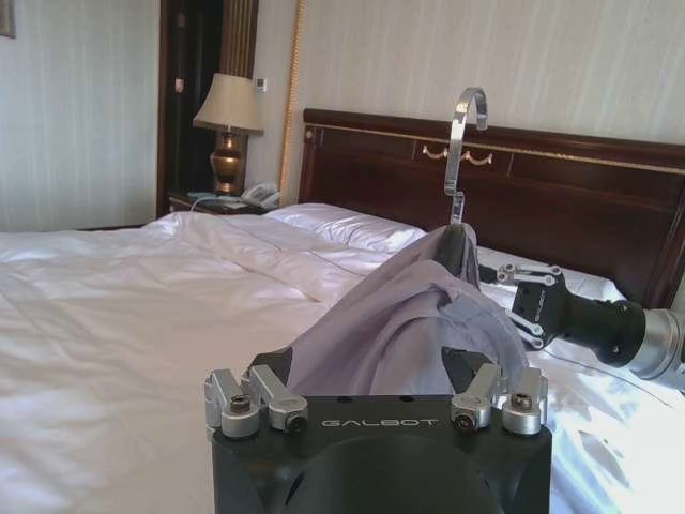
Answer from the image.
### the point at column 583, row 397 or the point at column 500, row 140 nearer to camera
The point at column 583, row 397, I think.

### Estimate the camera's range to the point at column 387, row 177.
2.24 metres or so.

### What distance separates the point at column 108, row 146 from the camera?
I'd estimate 3.38 metres.

